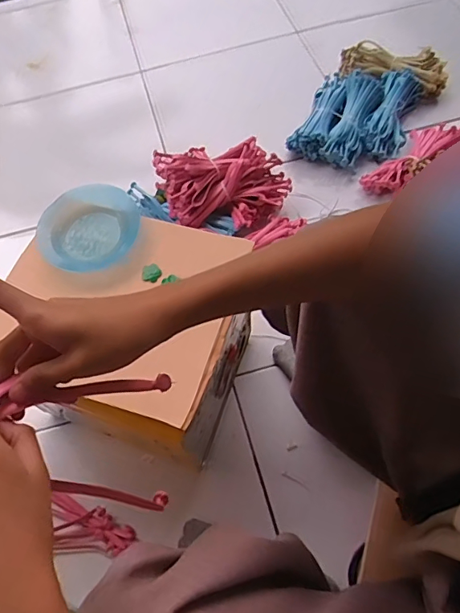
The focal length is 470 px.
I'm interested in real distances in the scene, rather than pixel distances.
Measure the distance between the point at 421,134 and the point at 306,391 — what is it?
2.249 ft

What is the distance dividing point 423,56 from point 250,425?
2.630 ft

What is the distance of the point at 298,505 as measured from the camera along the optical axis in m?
0.673

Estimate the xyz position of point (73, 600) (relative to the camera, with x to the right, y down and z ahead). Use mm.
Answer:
(-205, 382, 627)

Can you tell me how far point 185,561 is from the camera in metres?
0.347

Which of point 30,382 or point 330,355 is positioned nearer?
point 30,382

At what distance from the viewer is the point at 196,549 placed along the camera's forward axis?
0.362 meters

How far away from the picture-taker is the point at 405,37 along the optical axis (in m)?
1.191

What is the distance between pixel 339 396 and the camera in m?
0.443

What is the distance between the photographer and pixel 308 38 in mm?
1103

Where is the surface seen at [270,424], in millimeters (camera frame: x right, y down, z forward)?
(58, 174, 722)

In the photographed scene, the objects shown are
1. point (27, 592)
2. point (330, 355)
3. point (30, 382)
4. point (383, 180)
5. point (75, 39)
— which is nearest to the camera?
point (27, 592)

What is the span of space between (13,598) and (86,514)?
460 millimetres

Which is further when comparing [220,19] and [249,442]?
[220,19]

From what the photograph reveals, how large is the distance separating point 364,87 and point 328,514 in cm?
75.2

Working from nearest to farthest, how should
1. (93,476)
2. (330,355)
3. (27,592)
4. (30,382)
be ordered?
(27,592) < (30,382) < (330,355) < (93,476)

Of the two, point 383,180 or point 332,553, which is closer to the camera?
point 332,553

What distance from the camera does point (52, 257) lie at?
1.816 feet

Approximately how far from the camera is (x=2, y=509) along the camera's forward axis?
253 mm

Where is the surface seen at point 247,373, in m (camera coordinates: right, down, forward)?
(0.027, 0.105, 0.768)

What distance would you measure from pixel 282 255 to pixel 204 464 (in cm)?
45.1

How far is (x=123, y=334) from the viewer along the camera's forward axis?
0.969 ft

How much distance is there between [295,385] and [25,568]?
26.6 centimetres
